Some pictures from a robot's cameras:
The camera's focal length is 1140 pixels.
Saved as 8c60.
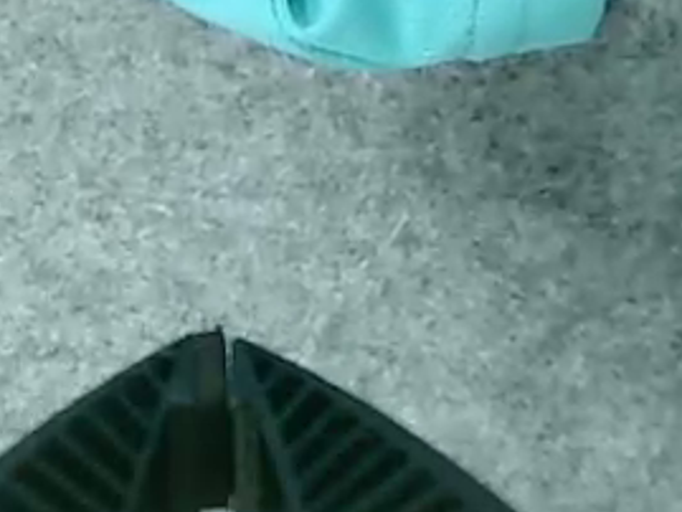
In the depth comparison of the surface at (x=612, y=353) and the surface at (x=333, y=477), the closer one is the surface at (x=333, y=477).
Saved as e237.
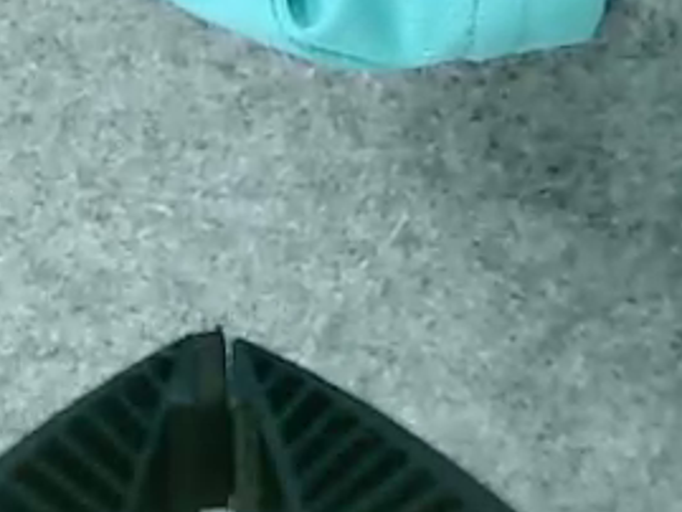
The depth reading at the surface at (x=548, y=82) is 17 cm.
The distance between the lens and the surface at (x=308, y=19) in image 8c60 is 15 cm.
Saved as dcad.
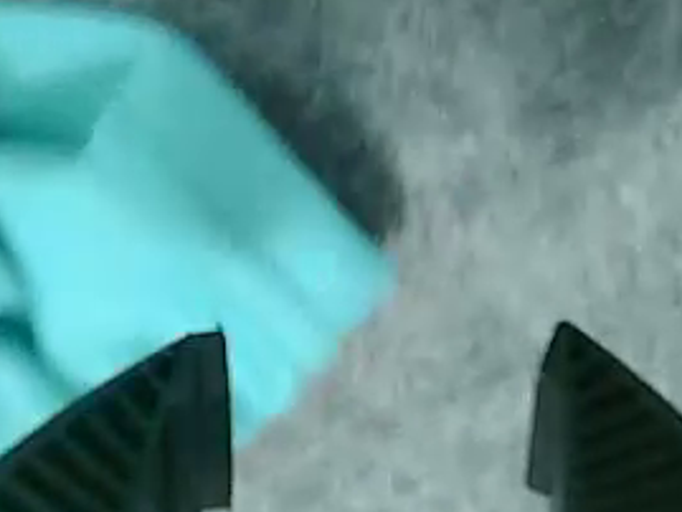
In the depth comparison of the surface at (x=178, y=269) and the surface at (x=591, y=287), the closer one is the surface at (x=178, y=269).
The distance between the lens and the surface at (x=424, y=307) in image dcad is 17 cm.
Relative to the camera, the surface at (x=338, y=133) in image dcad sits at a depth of 16 cm.
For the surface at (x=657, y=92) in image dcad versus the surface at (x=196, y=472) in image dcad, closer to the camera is the surface at (x=196, y=472) in image dcad.
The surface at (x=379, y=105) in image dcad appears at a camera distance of 15 cm.
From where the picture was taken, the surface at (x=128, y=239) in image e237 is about 18 cm away.
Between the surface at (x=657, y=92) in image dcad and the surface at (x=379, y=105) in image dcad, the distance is 4 cm.
